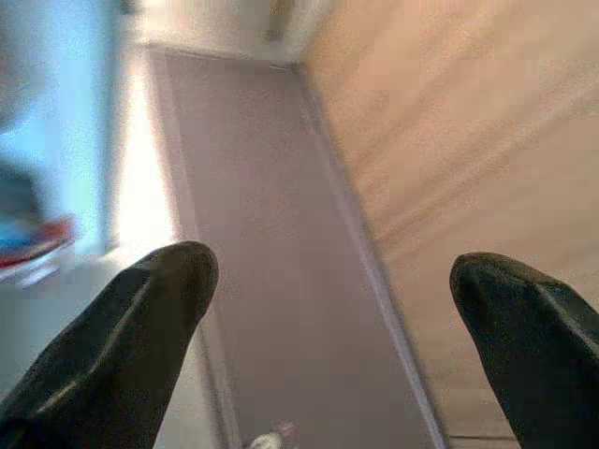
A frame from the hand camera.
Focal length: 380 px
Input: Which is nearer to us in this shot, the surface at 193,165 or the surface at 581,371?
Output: The surface at 581,371.
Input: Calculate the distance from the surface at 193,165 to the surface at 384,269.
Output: 503 millimetres.
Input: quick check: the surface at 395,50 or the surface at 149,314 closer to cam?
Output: The surface at 149,314.
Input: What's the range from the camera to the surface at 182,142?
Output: 838 millimetres.
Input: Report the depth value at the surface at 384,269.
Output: 908 millimetres.
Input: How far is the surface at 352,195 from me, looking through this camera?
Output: 983 millimetres.
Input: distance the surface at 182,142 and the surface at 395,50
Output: 503 millimetres.
